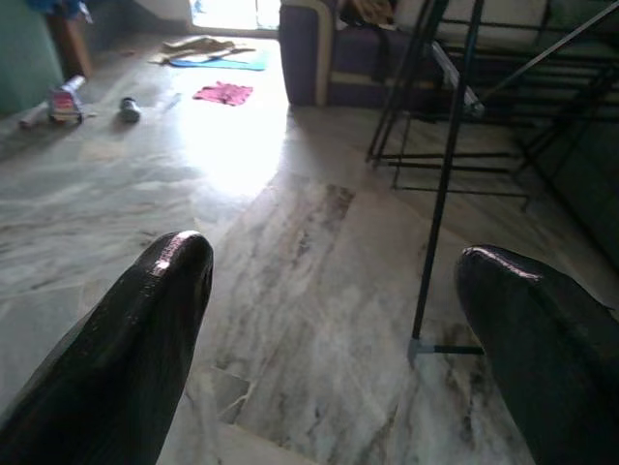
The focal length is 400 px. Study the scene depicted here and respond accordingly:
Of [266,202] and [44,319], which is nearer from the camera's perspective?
[44,319]

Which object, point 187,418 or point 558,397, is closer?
point 558,397

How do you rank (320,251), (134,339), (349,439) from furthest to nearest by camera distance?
(320,251) → (349,439) → (134,339)

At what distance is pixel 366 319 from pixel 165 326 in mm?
931

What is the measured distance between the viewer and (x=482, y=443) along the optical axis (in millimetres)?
778

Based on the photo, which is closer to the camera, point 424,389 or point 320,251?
point 424,389

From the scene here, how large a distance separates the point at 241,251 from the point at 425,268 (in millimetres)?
522

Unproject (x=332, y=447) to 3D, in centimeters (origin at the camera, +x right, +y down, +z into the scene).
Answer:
(3.1, 41.2, 75.5)

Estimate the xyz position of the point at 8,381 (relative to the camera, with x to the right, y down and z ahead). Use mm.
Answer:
(-628, 304, 801)

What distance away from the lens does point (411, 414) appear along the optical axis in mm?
809

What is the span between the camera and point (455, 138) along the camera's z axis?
71.5 centimetres

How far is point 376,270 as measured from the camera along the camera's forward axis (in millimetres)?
1086

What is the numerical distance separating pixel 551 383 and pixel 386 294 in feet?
3.216

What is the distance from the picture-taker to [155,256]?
0.080 metres

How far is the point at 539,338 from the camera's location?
0.071 m

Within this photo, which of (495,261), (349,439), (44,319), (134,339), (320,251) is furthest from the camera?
(320,251)

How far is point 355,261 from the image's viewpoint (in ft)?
3.625

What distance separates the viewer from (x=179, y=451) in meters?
0.733

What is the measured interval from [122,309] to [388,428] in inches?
32.83

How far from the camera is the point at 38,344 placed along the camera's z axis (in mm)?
862

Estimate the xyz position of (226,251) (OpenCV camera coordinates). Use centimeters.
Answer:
(-24.8, 5.5, 109.8)

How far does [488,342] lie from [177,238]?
0.074m

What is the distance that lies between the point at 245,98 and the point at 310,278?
42.21 inches
